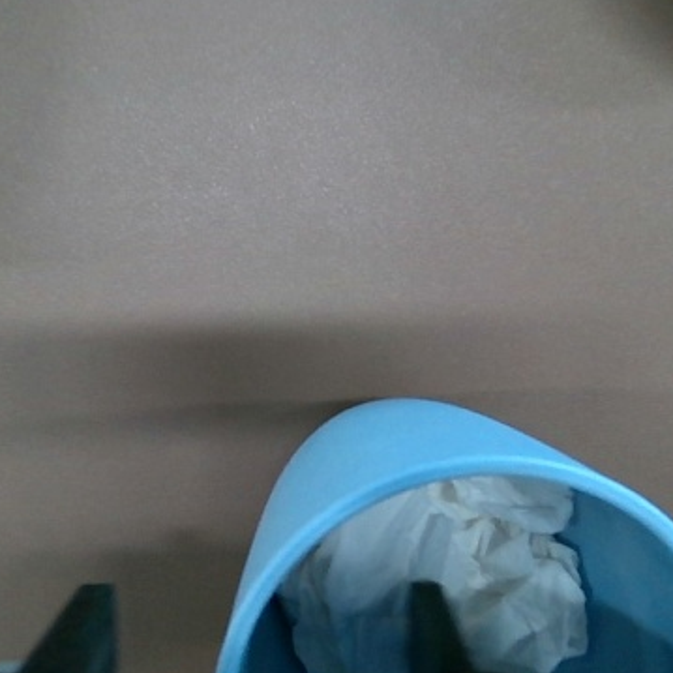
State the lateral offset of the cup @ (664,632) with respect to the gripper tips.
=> 73 mm to the right
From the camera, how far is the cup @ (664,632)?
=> About 126 mm
